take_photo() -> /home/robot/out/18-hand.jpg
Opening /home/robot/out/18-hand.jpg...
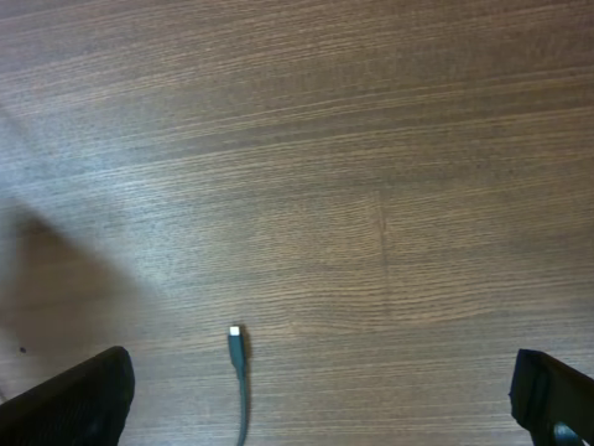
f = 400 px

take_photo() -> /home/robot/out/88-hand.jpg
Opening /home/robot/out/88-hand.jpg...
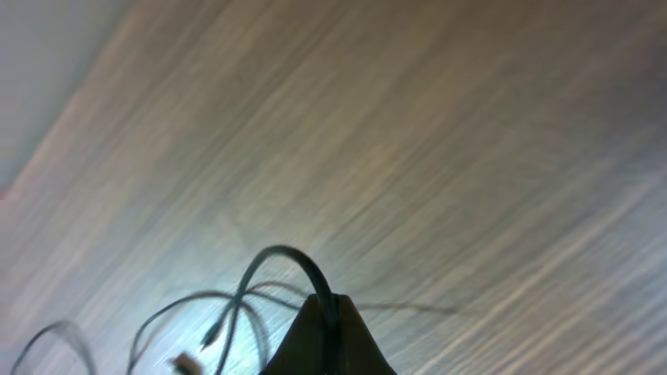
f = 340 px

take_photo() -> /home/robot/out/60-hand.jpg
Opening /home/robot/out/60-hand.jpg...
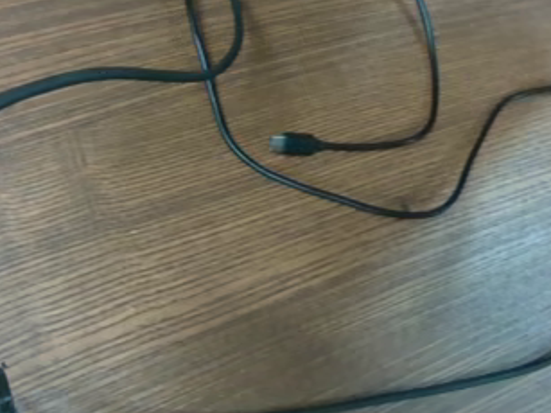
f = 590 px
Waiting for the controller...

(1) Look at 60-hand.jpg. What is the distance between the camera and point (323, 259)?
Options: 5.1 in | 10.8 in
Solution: 10.8 in
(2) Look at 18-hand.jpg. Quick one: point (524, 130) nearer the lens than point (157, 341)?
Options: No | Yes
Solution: Yes
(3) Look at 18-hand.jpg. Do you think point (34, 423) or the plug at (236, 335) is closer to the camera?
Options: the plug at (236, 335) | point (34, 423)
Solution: point (34, 423)
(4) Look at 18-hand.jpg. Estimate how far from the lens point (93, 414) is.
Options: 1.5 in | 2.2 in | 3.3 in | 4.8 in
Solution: 3.3 in
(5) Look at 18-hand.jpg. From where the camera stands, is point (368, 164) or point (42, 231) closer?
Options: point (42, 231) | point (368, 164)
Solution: point (368, 164)
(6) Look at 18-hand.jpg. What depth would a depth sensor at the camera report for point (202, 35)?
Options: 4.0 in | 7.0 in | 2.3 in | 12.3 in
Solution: 12.3 in
